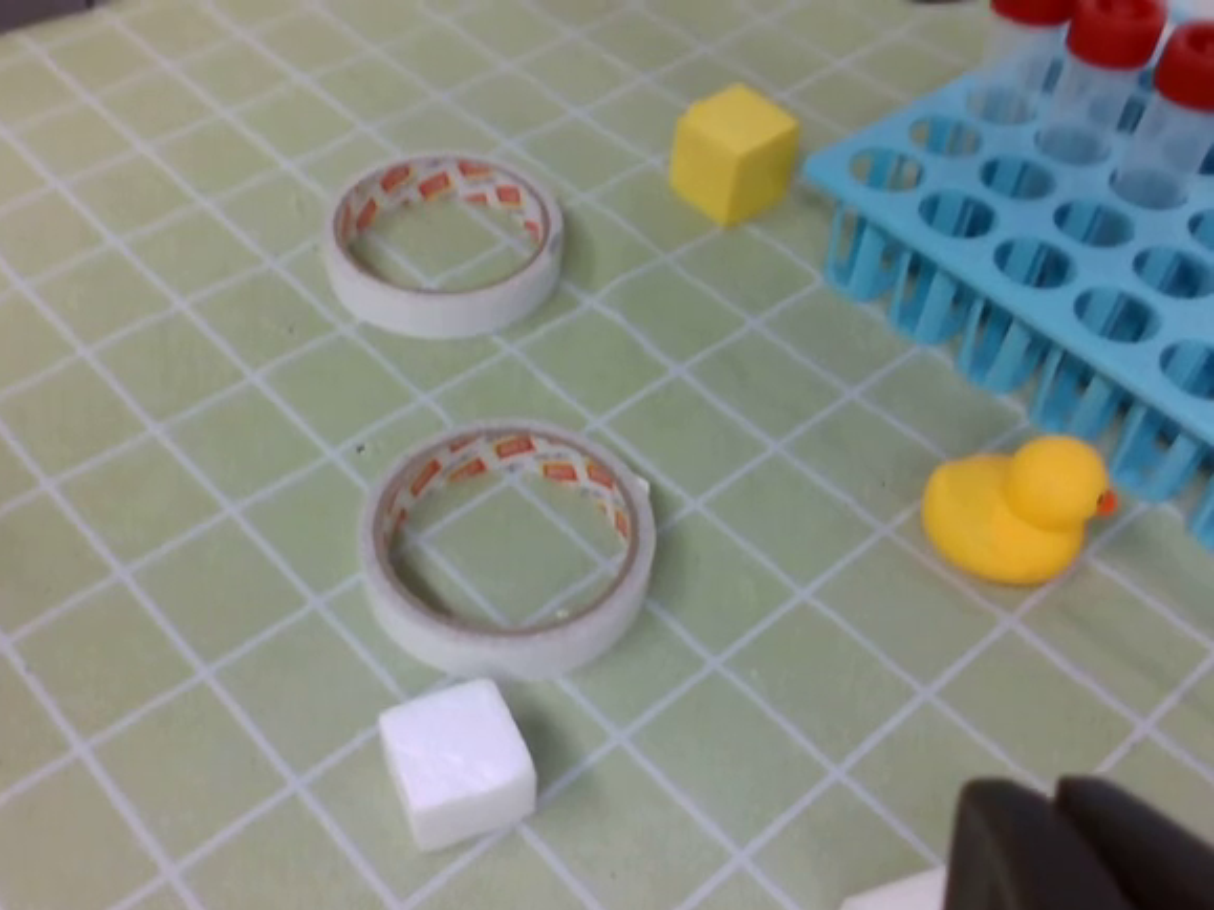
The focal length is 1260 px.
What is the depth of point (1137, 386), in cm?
41.1
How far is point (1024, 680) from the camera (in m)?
0.394
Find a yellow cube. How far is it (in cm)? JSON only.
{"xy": [732, 147], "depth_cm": 52.4}
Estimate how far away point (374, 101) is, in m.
0.604
